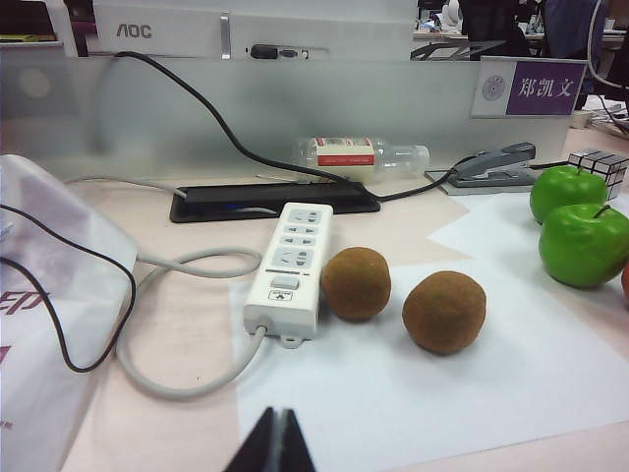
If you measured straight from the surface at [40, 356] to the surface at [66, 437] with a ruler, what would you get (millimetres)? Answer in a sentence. The surface at [40, 356] and the surface at [66, 437] sit about 55 millimetres from each other.
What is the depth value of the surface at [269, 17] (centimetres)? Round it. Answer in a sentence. From the viewpoint of this photo, the surface at [269, 17] is 73 centimetres away.
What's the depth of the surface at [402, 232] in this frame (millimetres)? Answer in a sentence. From the lens, the surface at [402, 232] is about 530 millimetres away.
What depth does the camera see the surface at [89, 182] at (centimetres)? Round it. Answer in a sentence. Relative to the camera, the surface at [89, 182] sits at a depth of 63 centimetres.
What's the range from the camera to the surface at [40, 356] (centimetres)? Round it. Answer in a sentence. In camera coordinates, the surface at [40, 356] has a depth of 29 centimetres.
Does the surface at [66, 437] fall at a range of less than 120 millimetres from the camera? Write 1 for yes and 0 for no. 0
